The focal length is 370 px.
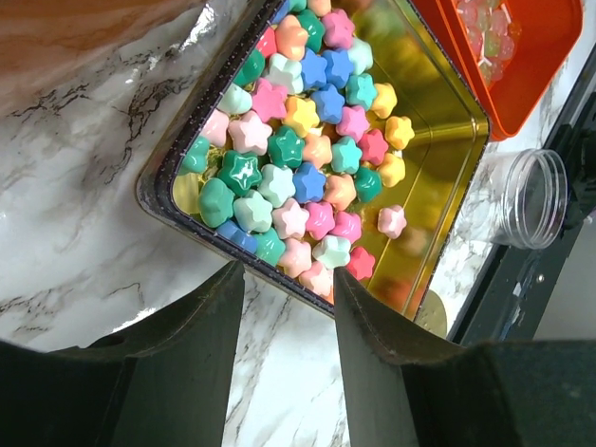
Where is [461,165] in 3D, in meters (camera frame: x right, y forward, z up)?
(0.116, 0.261, 0.041)

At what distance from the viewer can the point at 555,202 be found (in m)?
0.324

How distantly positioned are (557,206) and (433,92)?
0.555 feet

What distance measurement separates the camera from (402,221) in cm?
26.1

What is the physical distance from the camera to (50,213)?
6.43 inches

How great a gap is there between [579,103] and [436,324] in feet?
1.289

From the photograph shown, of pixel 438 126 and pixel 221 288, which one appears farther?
pixel 438 126

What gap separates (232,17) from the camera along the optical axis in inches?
8.13

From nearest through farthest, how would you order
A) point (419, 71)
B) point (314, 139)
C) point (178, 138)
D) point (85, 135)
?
point (178, 138)
point (85, 135)
point (314, 139)
point (419, 71)

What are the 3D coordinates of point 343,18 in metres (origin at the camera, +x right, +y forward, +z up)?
(0.027, 0.224, 0.124)

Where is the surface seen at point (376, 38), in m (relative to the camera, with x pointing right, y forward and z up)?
(0.051, 0.241, 0.120)

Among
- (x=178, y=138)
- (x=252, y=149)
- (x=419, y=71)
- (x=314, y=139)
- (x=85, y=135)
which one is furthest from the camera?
(x=419, y=71)

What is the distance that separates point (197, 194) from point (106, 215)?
44 millimetres

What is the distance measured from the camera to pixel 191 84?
19.5cm

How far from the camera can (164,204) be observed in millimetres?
145

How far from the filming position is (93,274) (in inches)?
6.86

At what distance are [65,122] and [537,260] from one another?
18.87 inches

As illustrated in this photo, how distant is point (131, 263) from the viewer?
0.183 meters

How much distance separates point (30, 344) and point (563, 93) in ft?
1.881

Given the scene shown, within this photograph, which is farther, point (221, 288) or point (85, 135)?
point (85, 135)

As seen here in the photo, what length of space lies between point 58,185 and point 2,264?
39 mm

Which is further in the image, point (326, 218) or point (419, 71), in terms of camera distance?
point (419, 71)

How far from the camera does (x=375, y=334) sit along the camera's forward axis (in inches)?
3.15
